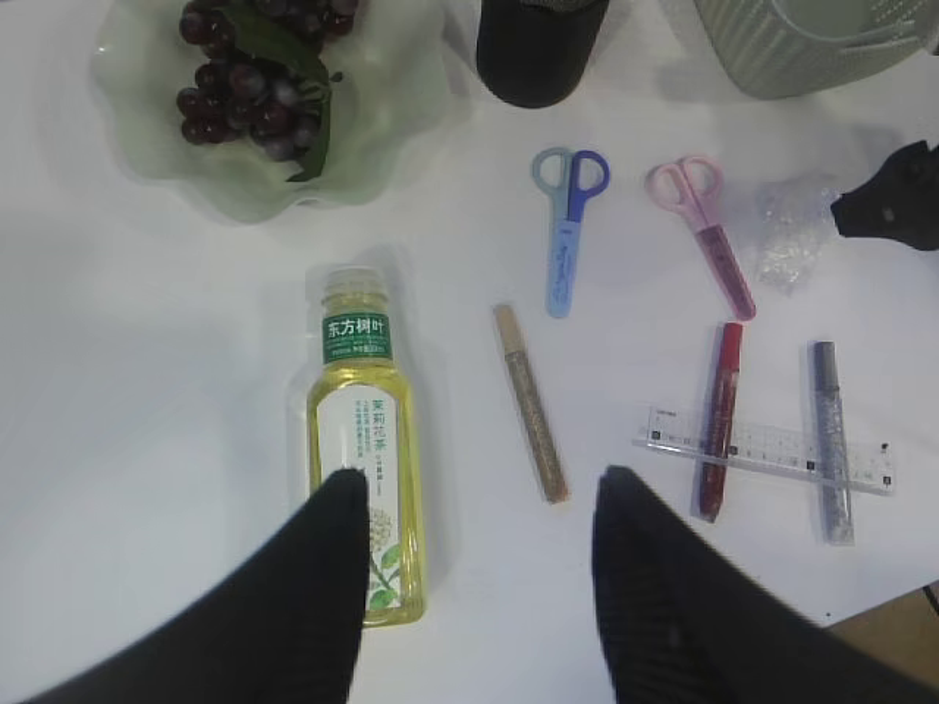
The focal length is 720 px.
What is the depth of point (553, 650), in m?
0.43
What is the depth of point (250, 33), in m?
0.41
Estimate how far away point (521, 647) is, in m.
0.43
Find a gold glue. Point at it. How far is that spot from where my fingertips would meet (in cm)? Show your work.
Where the fingertips would meet: pixel (483, 517), depth ≈ 12.0 cm
Gold glue: pixel (528, 404), depth ≈ 45.5 cm
Ahead = object depth - fingertip depth = 45.5 - 12.0 = 33.5 cm
Right of the fingertips ≈ 3.5 cm
Down from the fingertips ≈ 1.7 cm
Straight-line distance = sqrt(ahead^2 + right^2 + down^2) = sqrt(33.5^2 + 3.5^2 + 1.7^2) = 33.7 cm
